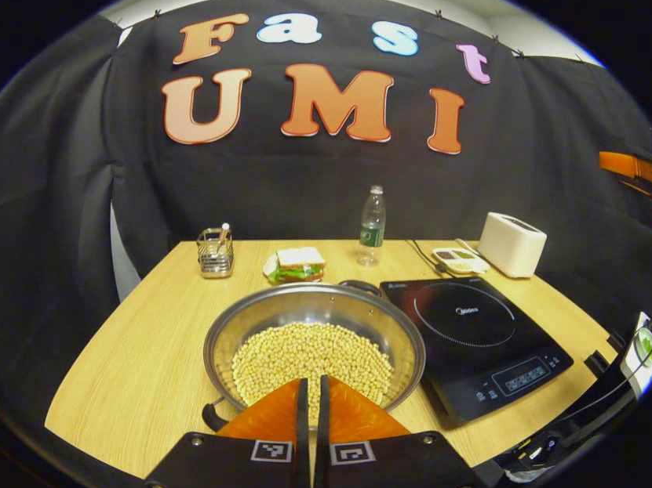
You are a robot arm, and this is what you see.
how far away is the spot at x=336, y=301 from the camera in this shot 38.5 cm.
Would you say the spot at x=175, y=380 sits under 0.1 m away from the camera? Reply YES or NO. NO.
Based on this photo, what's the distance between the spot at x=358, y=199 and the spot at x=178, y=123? 69.9 cm.
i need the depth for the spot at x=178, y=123 64.1 cm.
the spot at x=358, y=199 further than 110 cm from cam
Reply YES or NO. NO.
